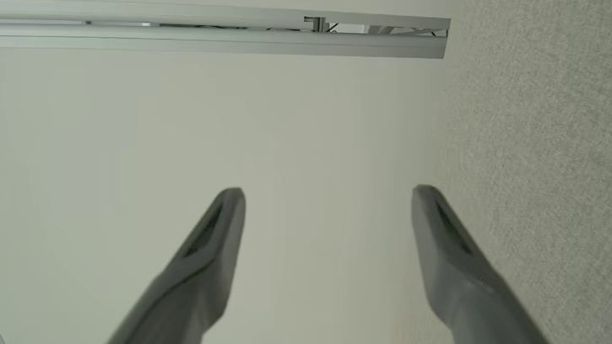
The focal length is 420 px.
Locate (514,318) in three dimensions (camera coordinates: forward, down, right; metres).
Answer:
(0.068, 0.025, 0.035)

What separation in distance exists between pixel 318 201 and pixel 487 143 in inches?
21.89

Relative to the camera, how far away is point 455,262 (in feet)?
0.262

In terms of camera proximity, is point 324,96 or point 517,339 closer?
point 517,339

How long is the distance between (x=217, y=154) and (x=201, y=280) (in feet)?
2.325

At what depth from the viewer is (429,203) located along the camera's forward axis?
0.317 ft

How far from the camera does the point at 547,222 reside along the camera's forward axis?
0.203 m

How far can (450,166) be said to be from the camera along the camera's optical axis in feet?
1.169

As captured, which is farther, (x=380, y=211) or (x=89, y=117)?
(x=380, y=211)

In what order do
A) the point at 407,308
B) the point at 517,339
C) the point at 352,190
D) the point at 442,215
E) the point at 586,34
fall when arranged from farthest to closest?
the point at 352,190
the point at 407,308
the point at 586,34
the point at 442,215
the point at 517,339

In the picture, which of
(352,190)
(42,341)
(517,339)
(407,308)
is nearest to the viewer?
(517,339)

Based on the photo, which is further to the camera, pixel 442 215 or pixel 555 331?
pixel 555 331

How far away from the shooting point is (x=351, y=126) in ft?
2.457

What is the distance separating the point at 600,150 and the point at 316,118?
0.590 metres

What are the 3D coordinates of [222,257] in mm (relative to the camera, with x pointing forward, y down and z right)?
(88, 18, -17)

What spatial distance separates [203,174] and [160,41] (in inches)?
9.74

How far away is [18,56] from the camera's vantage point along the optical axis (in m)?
0.693

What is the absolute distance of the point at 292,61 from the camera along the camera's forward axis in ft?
2.295

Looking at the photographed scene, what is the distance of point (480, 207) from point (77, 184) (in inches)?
29.73

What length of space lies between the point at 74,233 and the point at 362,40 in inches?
26.34

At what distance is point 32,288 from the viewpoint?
2.981 ft

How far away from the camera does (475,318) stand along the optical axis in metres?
0.071

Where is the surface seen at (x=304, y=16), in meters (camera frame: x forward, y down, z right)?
(0.671, -0.253, -0.003)
